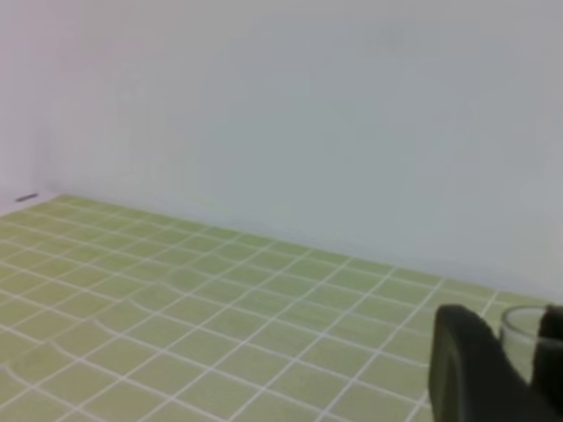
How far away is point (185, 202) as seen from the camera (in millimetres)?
730

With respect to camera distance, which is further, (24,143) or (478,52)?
(24,143)

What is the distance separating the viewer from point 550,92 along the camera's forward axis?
18.09 inches

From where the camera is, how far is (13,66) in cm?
84.4

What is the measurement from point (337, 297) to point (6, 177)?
2.144ft

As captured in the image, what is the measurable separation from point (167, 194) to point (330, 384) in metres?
0.407

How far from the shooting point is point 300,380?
408 millimetres

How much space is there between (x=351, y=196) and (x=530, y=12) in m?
0.225

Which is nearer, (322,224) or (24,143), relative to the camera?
(322,224)

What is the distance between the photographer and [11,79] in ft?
2.813

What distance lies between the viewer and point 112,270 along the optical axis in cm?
59.9

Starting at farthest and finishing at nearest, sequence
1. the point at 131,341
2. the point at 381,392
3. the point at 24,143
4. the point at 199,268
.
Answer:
the point at 24,143, the point at 199,268, the point at 131,341, the point at 381,392

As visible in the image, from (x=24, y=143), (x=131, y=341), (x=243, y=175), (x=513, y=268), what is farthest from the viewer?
(x=24, y=143)

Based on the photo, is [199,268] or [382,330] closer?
[382,330]

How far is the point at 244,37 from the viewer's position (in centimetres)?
60.4

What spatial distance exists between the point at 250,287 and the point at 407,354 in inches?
6.75

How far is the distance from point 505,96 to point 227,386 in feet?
1.016

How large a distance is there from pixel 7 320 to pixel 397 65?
0.400 meters

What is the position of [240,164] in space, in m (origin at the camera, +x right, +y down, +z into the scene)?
(-0.046, -0.052, 0.661)

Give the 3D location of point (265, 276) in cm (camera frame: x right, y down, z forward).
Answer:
(-1.5, 6.3, 57.2)

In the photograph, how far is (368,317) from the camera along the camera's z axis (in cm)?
48.8

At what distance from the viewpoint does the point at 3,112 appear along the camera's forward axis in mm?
895

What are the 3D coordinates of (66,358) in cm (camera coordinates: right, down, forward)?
(-16.2, 11.1, 44.7)
